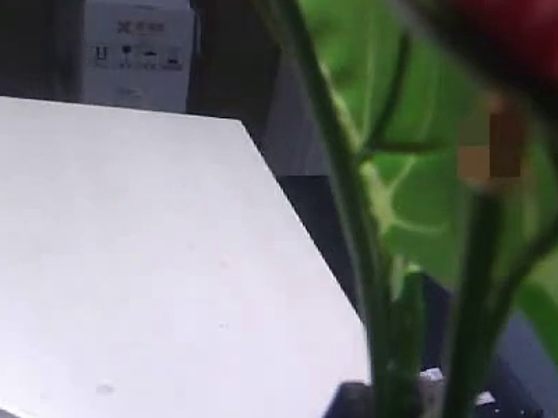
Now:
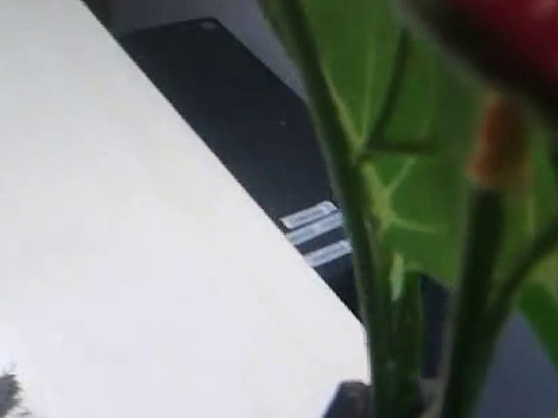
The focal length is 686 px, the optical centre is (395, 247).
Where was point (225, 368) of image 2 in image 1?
out of view
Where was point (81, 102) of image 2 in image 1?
[238, 226]
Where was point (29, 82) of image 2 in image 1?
[197, 202]
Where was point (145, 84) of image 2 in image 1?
[297, 219]
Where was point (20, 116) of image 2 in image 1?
[183, 230]
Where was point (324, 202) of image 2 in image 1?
[433, 361]
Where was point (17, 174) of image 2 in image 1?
[169, 282]
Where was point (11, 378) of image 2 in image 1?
out of view
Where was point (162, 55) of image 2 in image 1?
[305, 197]
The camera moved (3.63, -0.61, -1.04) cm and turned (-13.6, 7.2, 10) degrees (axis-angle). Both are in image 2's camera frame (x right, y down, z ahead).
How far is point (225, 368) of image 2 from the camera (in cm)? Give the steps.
Same point in image 1: out of view, so can't triangulate
Depth ≈ 42.3 cm
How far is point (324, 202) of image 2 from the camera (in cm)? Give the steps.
Same point in image 1: (433, 361)
Lens distortion: small
Corrected for the turn = (433, 361) rotated by (13.6, -7.2, -10) degrees = (352, 197)
Shift in x = 352 − 324 = 28 px
Pixels from centre = 352 − 395 = -43 px
Depth = (focal length × move right − pixels from centre × move ahead) ÷ shift = (686 × 3.63 − (-43) × (-1.04)) ÷ 28 = (2490.18 − 44.72) ÷ 28 = 2445.46 ÷ 28 = 87.3 cm
